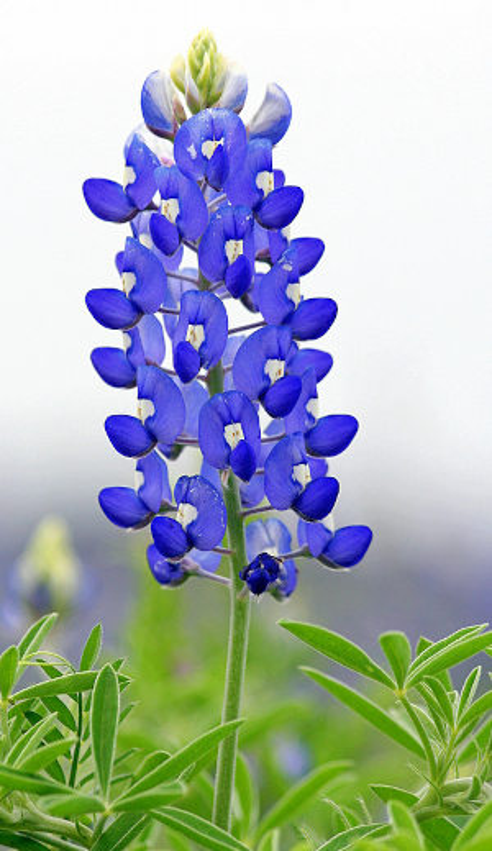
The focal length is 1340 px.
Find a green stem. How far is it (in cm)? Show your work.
Location: (235, 637)
Opposite edges: (218, 364), (228, 827)
Size in pixels = √((228 − 218)² + (827 − 364)²) = 463 px
Actual size ≈ 7.7 cm
Distance = focal length × actual size ÷ size in pixels = 1340 × 7.7 ÷ 463 = 22.3 cm
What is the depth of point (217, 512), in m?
0.23
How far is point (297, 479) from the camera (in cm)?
23.8
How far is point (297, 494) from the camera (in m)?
0.24
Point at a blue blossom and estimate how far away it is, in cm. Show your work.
Location: (199, 333)
Opposite edges: (189, 381), (207, 292)
Size in pixels = √((207 − 189)² + (381 − 292)²) = 91 px
Actual size ≈ 1.6 cm
Distance = focal length × actual size ÷ size in pixels = 1340 × 1.6 ÷ 91 = 23.6 cm
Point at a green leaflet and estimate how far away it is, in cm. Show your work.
Location: (184, 758)
Opposite edges: (127, 794), (241, 719)
Size in pixels = √((241 − 127)² + (794 − 719)²) = 136 px
Actual size ≈ 2.0 cm
Distance = focal length × actual size ÷ size in pixels = 1340 × 2.0 ÷ 136 = 19.7 cm
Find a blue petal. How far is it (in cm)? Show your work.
Location: (161, 404)
Opposite edges: (148, 366), (173, 441)
Size in pixels = √((173 − 148)² + (441 − 366)²) = 79 px
Actual size ≈ 1.4 cm
Distance = focal length × actual size ÷ size in pixels = 1340 × 1.4 ÷ 79 = 23.7 cm
